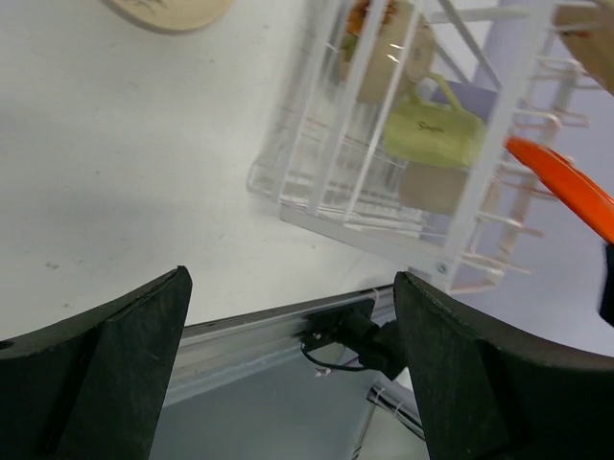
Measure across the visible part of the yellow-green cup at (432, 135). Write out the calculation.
True size: about 8.8 cm
Edges: (409, 159), (461, 107)
Size in the image = sqrt((461 - 409)^2 + (159 - 107)^2) = 74 px
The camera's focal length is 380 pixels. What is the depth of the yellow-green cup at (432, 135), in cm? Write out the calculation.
Distance from the camera = focal length * true size / size in the image = 380 * 8.8 / 74 = 45.2 cm
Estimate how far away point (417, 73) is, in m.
0.407
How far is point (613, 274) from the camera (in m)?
0.288
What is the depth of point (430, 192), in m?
0.565
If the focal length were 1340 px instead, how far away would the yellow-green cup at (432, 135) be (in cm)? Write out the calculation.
Distance from the camera = focal length * true size / size in the image = 1340 * 8.8 / 74 = 159.4 cm
